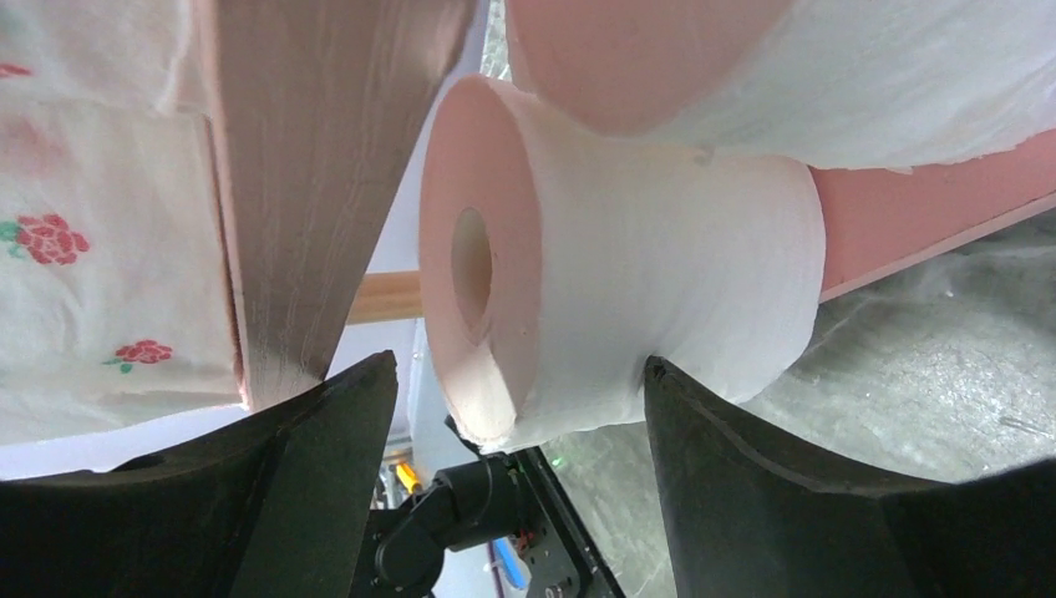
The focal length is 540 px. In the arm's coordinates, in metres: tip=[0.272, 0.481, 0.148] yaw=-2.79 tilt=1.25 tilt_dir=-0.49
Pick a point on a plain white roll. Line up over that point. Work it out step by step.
Plain white roll: at (618, 252)
Where the gripper would land: (517, 364)
Offset right in the image ≈ 0.027 m
Offset up in the image ≈ 0.031 m
Image right, in the arm's axes = (cos(yaw), sin(yaw)) = (cos(-2.79), sin(-2.79)) = (-0.939, -0.344)
Image up, in the arm's axes = (-sin(yaw), cos(yaw)) = (0.344, -0.939)
Move = offset right × image right + offset up × image up = 0.027 × (-0.939, -0.344) + 0.031 × (0.344, -0.939) = (-0.015, -0.038) m
New position = tip + move = (0.272, 0.481) + (-0.015, -0.038) = (0.257, 0.443) m
Length of the move = √((-0.015)² + (-0.038)²) = 0.041 m
Lined up before the move (within 0.02 m)? 0.041 ≥ 0.02, so no
